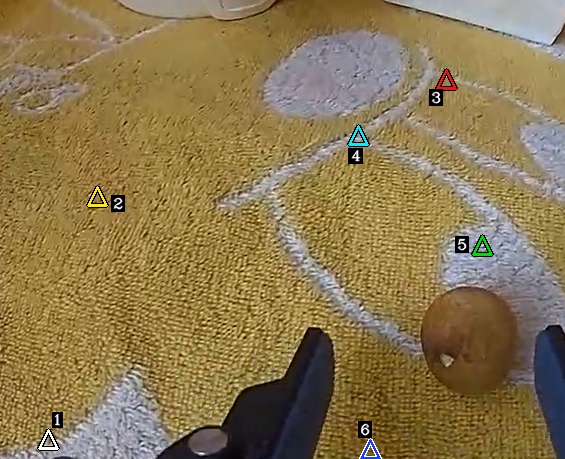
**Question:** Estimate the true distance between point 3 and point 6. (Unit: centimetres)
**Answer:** 15 cm.

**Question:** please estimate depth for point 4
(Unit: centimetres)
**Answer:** 18 cm.

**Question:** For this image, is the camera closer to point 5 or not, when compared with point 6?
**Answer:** Nope.

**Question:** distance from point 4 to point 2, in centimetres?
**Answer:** 9 cm.

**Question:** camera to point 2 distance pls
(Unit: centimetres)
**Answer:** 17 cm.

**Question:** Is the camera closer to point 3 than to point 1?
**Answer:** Nope.

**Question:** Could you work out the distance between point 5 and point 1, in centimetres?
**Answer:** 14 cm.

